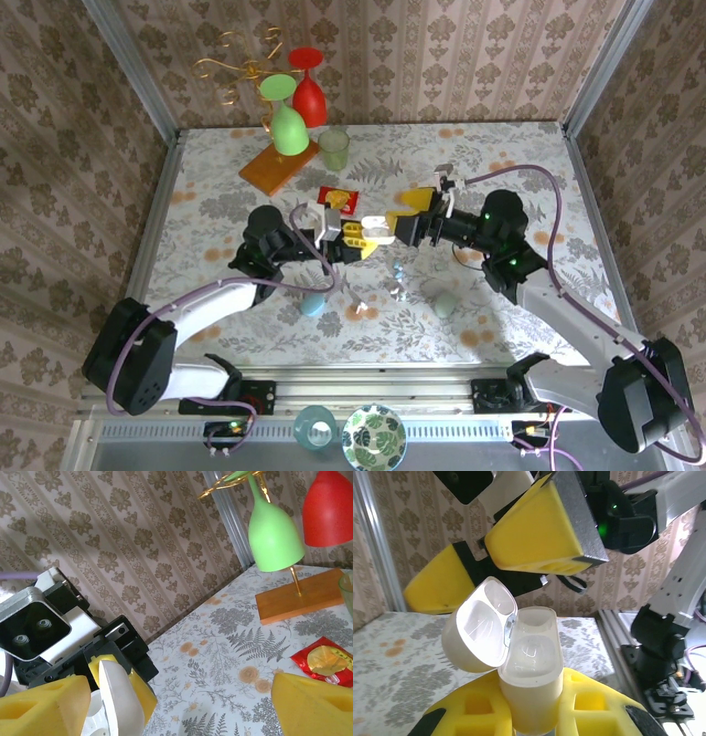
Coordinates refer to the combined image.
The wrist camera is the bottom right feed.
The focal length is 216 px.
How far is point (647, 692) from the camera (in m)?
0.404
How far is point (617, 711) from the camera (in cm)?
6.0
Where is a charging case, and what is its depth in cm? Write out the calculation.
Location: (529, 659)
Edges: (467, 599), (559, 695)
Size in the image = √((559 - 467)² + (695 - 599)²) = 133 px
True size ≈ 4.3 cm
Depth = focal length · true size / size in the image = 216 · 4.3 / 133 = 7.0 cm
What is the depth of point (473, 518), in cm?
64.8
